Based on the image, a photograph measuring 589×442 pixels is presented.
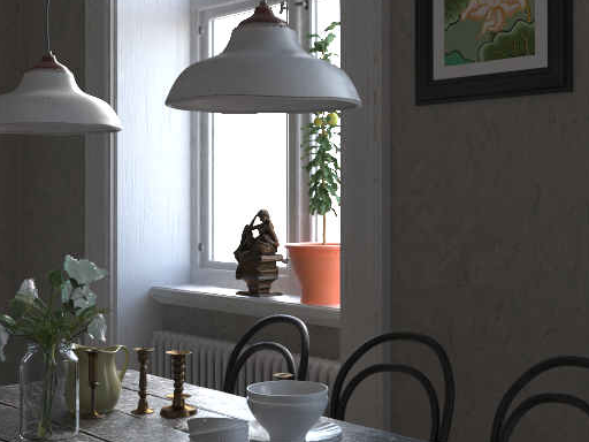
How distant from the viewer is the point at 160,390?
292 centimetres

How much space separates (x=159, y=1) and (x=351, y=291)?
71.6 inches

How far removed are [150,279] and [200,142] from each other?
0.63 metres

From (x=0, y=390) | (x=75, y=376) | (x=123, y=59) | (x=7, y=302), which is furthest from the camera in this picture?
(x=7, y=302)

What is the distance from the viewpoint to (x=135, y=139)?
4.23 metres

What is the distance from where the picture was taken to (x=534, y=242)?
2.61 meters

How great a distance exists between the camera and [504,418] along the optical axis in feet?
7.99

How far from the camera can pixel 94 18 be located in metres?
4.25

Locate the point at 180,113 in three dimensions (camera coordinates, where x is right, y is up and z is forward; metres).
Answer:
(-0.49, 0.46, 4.37)

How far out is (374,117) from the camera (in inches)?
118

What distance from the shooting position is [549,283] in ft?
8.46

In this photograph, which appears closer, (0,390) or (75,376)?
(75,376)

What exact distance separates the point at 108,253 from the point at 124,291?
0.56 feet

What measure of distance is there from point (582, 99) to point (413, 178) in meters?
0.59

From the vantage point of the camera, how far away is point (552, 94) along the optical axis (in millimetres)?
2559

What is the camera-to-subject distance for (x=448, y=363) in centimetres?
261

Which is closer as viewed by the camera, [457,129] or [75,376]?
[75,376]

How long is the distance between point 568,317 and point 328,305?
1130 millimetres

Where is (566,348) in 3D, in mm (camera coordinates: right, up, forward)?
(677, -316, 2545)

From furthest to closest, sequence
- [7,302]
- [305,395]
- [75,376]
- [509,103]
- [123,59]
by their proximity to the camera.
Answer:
[7,302] > [123,59] > [509,103] > [75,376] > [305,395]

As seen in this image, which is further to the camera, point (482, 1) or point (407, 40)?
point (407, 40)

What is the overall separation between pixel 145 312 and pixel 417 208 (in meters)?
1.73

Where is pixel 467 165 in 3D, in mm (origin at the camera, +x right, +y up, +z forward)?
(472, 153, 2774)
